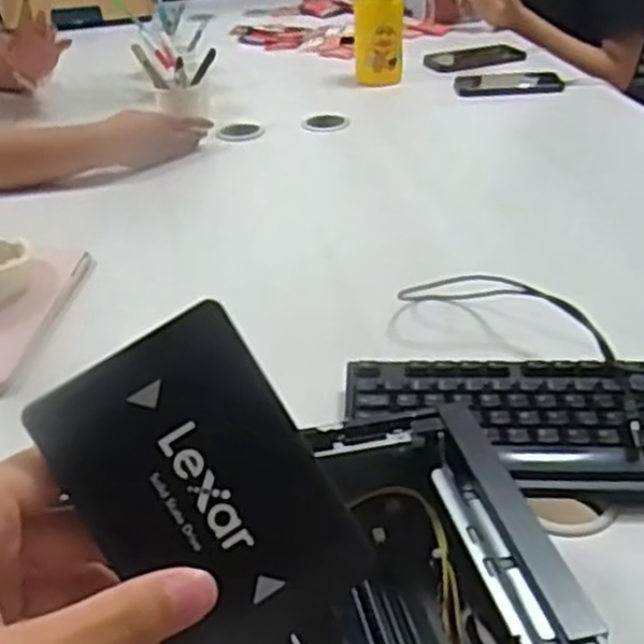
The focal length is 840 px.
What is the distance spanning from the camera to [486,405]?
1.899ft

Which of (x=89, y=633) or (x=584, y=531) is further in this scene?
(x=584, y=531)

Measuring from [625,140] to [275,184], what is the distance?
442 mm

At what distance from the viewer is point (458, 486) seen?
449 millimetres

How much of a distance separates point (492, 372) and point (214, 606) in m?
0.41

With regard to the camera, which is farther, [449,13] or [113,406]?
[449,13]

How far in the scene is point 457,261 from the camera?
32.94 inches

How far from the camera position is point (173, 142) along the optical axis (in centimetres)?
111.9

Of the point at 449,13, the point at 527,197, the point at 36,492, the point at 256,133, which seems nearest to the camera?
the point at 36,492

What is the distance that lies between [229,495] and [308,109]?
1095mm

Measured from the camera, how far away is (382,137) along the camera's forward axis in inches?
45.24

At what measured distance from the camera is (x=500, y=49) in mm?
1561

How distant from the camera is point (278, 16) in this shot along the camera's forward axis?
1.90 m

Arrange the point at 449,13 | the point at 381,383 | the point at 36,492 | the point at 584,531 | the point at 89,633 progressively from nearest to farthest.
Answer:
the point at 89,633 → the point at 36,492 → the point at 584,531 → the point at 381,383 → the point at 449,13

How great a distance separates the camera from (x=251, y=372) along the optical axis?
257 mm

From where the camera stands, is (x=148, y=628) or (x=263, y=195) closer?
(x=148, y=628)

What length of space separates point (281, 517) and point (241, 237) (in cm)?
67.5

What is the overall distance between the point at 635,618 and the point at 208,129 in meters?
0.89

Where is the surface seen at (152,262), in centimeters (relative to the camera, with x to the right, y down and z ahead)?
(-17.5, -6.1, 85.8)

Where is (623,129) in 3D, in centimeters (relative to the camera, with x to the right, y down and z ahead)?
(38.7, -24.7, 111.6)

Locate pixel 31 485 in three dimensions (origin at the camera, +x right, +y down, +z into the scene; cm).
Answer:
(-8.6, 4.9, 24.2)

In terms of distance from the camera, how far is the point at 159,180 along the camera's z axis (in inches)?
42.25

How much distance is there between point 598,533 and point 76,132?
2.729ft
